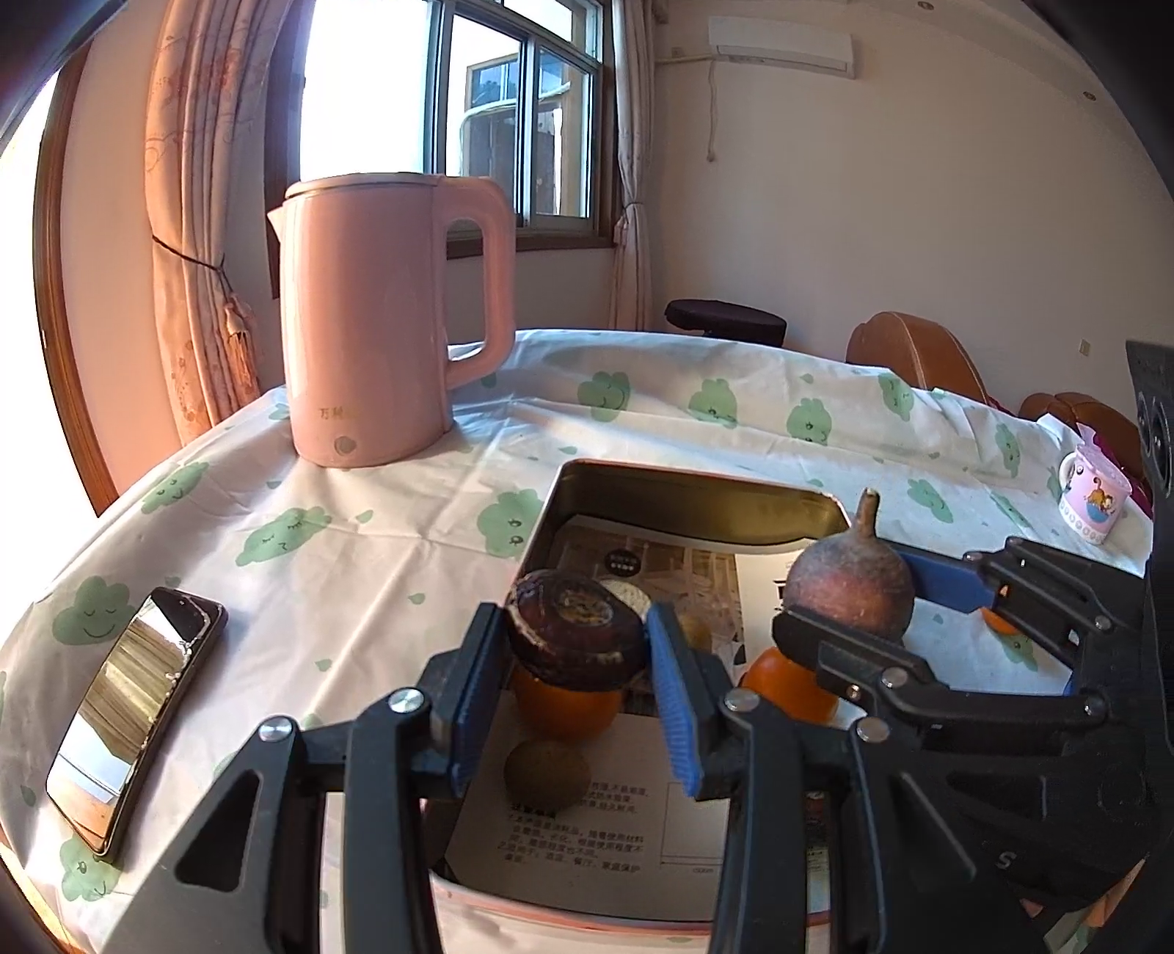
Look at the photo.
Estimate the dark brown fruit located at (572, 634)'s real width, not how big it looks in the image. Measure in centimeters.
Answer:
3.4
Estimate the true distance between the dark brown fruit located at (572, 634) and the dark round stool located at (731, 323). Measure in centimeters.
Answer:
201.2
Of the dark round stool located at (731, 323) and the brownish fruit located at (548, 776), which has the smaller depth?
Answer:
brownish fruit
